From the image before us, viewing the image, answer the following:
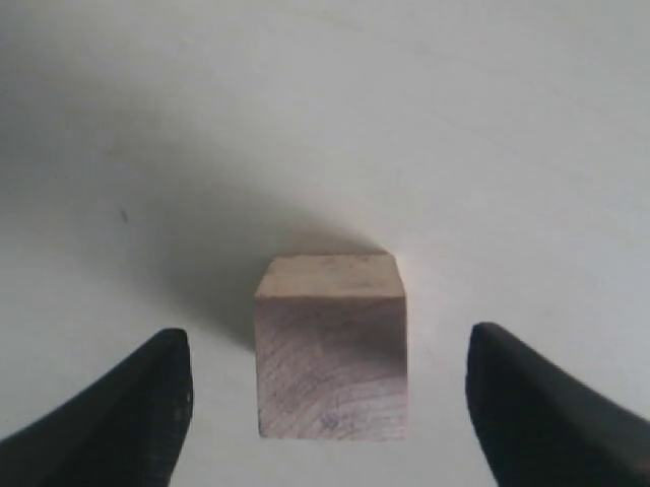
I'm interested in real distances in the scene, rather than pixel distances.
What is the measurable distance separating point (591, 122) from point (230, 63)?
0.362 feet

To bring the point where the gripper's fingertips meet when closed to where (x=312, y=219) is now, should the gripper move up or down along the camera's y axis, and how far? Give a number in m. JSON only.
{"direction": "up", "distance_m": 0.035}

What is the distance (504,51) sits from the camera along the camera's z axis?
149 mm

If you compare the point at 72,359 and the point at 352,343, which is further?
the point at 72,359

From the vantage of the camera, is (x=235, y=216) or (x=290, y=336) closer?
(x=290, y=336)

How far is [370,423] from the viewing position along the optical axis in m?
0.13

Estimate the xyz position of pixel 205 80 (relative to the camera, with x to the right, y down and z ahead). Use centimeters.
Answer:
(-3.6, -4.4, 15.6)

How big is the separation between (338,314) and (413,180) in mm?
55

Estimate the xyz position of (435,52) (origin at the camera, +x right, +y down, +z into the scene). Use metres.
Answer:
(0.033, -0.051, 0.150)

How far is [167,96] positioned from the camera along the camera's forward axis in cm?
15.7

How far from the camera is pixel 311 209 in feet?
0.53

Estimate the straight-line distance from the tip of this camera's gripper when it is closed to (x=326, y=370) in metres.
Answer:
0.007

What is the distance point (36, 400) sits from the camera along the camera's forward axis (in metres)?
0.18

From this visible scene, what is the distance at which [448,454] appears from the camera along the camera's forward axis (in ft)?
0.57

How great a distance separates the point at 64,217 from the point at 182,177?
42 millimetres

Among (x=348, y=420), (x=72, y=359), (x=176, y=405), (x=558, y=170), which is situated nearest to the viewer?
(x=176, y=405)

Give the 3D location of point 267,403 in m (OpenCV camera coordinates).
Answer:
(-0.014, 0.046, 0.129)

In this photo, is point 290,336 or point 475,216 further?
point 475,216

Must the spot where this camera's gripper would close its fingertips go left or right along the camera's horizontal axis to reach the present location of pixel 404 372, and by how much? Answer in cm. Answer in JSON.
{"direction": "right", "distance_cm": 1.9}

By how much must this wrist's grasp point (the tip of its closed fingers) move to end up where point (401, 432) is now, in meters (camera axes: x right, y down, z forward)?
(0.019, 0.020, 0.010)

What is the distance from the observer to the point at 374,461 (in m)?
0.18

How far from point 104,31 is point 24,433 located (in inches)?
4.82

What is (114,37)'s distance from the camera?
15.5 centimetres

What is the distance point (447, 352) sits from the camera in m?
0.17

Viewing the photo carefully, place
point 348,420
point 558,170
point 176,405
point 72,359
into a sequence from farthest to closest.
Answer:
point 72,359, point 558,170, point 348,420, point 176,405

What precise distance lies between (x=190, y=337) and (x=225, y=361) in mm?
15

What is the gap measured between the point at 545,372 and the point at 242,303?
10.2 cm
